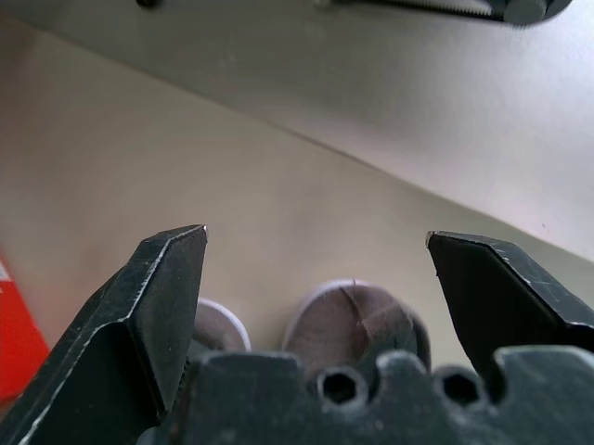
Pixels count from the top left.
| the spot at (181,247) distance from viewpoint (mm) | 82 |
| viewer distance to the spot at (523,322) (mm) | 65 |
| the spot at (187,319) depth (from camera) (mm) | 82 |
